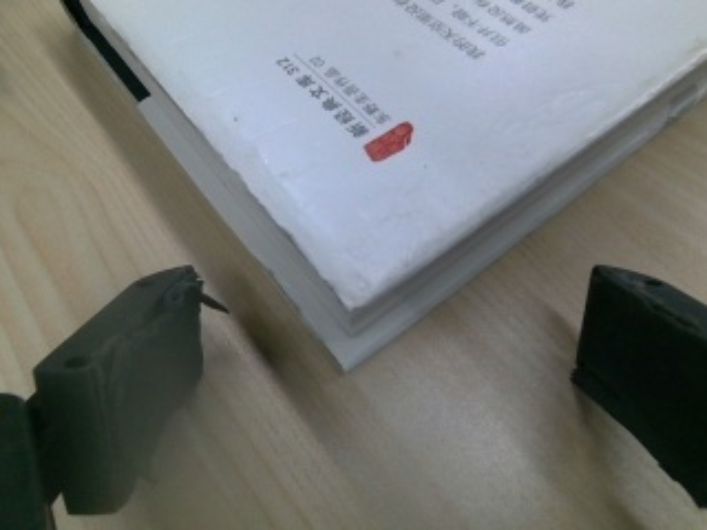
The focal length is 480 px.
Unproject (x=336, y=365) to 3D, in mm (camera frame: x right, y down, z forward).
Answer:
(-4, 22, 103)

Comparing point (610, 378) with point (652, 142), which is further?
point (652, 142)

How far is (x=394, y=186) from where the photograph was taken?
76 millimetres

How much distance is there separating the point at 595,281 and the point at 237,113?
6.9 centimetres

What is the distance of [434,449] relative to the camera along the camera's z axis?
9.5 cm

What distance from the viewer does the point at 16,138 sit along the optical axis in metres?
0.134

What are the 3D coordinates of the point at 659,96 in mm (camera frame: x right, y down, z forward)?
(56, -31, 89)

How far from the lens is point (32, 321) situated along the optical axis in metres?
0.107

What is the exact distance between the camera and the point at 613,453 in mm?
96

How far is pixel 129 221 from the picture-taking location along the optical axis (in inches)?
4.75

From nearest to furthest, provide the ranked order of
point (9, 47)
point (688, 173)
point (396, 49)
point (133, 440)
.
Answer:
point (133, 440), point (396, 49), point (688, 173), point (9, 47)

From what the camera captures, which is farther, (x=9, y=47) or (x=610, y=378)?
(x=9, y=47)

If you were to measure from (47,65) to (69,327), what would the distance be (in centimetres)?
9.4

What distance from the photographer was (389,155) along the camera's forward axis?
3.12 inches

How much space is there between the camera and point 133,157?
13.1 cm

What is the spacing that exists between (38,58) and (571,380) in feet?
0.587

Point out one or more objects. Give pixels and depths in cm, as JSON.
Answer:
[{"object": "book", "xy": [431, 144], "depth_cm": 8.0}]
